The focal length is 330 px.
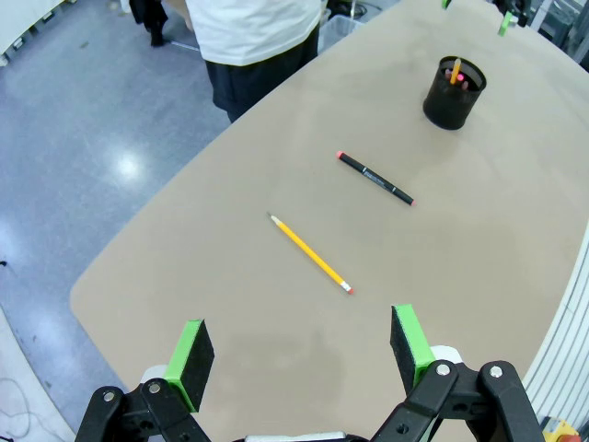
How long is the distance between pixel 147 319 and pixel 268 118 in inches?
14.37

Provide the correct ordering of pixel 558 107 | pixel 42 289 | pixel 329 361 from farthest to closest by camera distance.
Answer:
pixel 42 289
pixel 558 107
pixel 329 361

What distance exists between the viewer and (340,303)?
1.392ft

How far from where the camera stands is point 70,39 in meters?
2.137

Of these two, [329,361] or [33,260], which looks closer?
[329,361]

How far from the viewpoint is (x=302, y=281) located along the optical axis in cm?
43.6

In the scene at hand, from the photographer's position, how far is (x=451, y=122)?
0.496 m

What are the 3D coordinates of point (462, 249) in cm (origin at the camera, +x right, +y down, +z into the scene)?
(24.1, 3.1, 44.3)

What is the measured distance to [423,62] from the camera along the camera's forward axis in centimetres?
57.7

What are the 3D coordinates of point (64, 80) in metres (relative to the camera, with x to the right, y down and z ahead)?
(-1.754, -1.115, 1.930)

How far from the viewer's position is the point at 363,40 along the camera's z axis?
59.8 cm

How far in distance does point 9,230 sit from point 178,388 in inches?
88.59

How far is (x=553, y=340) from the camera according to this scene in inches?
19.83

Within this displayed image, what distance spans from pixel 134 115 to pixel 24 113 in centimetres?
117.1

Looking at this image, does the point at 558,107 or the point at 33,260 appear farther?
the point at 33,260

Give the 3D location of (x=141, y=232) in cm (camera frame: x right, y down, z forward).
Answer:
(-23.4, 0.8, 46.9)

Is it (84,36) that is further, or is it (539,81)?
(84,36)

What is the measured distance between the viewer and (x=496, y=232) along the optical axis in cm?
44.9

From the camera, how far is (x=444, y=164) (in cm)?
49.2

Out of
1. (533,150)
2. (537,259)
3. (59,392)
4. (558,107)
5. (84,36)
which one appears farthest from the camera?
(84,36)

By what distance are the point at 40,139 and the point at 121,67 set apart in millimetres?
748

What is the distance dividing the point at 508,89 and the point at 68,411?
2.067 meters

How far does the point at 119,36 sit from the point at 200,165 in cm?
243.1
